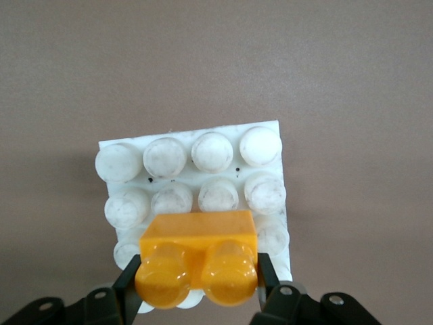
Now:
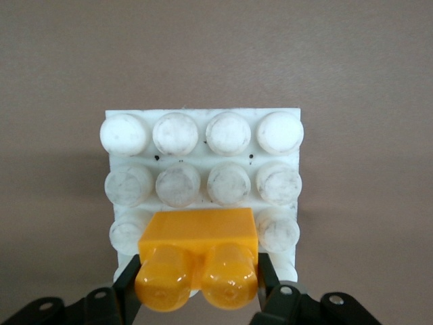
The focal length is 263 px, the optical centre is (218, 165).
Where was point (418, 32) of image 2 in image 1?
[389, 52]
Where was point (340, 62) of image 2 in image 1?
[317, 79]
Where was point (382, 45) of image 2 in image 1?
[356, 63]
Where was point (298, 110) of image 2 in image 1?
[276, 122]
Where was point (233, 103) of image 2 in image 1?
[217, 116]
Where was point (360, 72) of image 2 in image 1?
[336, 88]
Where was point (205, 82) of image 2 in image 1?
[191, 97]
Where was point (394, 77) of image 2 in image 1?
[368, 93]
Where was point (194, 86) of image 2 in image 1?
[180, 101]
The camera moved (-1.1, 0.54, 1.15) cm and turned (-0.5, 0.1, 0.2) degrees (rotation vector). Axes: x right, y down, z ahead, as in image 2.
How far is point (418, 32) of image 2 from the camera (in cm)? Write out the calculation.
In image 1: (389, 52)
Lens distortion: small
Without the rotation = (389, 52) rotated by (0.5, -0.1, -0.2) degrees = (389, 49)
Parallax in x = 389 - 418 = -29 px
Pixels from centre = 389 - 218 = 171 px
Depth = (focal length · move right - pixels from centre · move ahead) / parallax = (263 · (-1.1) - 171 · 1.15) / (-29) = (-289.3 - 196.65) / (-29) = -485.95 / (-29) = 16.8 cm
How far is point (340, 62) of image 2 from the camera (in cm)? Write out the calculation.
In image 1: (317, 79)
Lens distortion: small
Without the rotation = (317, 79) rotated by (0.5, -0.1, -0.2) degrees = (316, 76)
Parallax in x = 316 - 340 = -24 px
Pixels from centre = 316 - 218 = 98 px
Depth = (focal length · move right - pixels from centre · move ahead) / parallax = (263 · (-1.1) - 98 · 1.15) / (-24) = (-289.3 - 112.7) / (-24) = -402 / (-24) = 16.8 cm
